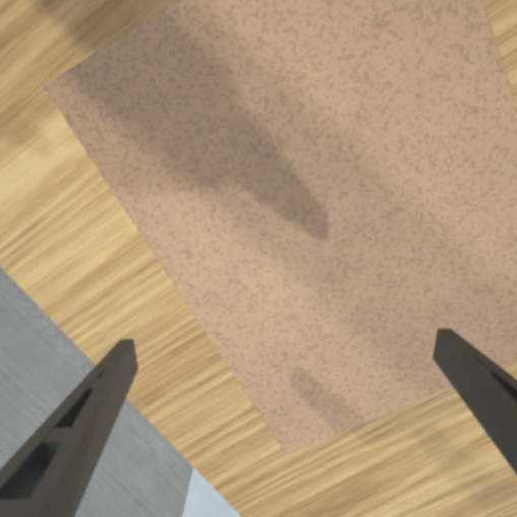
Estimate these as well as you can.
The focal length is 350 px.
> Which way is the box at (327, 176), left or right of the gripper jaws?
right
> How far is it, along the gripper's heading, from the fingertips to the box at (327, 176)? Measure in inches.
2.4
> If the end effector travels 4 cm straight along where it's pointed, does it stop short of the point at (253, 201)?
yes
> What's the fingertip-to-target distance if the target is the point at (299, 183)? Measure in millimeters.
75
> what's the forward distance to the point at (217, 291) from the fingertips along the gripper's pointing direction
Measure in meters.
0.059
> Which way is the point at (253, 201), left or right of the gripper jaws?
left
